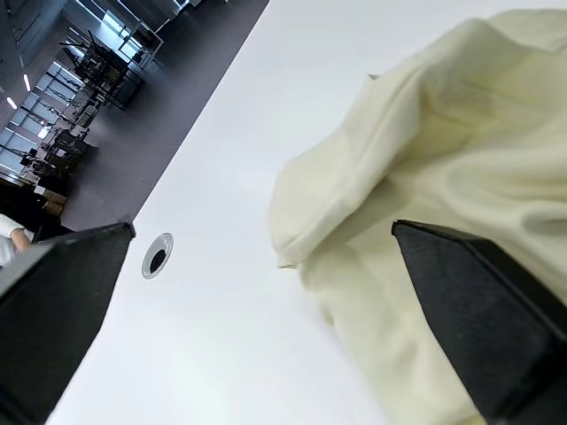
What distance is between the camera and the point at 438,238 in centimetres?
7.2

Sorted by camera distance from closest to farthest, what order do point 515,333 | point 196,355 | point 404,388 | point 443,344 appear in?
point 515,333 → point 443,344 → point 404,388 → point 196,355

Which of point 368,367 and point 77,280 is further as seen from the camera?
point 368,367

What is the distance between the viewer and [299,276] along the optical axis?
203mm

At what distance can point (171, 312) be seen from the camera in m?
0.310

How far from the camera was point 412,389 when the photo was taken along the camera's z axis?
0.418ft

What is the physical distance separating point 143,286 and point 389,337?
14.24 inches

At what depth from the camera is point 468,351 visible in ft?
0.208

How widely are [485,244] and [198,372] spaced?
24.3cm

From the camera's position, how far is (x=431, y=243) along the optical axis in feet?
0.249

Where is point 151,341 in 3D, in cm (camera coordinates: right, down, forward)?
(-15.2, 13.3, 30.8)

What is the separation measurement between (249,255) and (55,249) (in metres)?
0.205

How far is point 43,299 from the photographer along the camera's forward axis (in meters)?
0.058

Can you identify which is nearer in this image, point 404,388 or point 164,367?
point 404,388

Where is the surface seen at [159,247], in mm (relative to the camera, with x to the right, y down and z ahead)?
(-196, 34, 423)

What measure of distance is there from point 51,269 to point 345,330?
0.143 metres

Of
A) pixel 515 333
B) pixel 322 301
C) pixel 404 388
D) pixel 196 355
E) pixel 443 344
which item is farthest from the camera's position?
pixel 196 355

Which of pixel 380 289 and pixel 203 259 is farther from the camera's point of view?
pixel 203 259

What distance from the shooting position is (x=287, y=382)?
0.175m

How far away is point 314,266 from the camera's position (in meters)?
0.194

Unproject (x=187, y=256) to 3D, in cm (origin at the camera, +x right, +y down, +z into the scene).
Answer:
(-12.6, 4.0, 34.9)

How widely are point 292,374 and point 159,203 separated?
45.0 centimetres

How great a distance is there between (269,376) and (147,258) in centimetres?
32.6
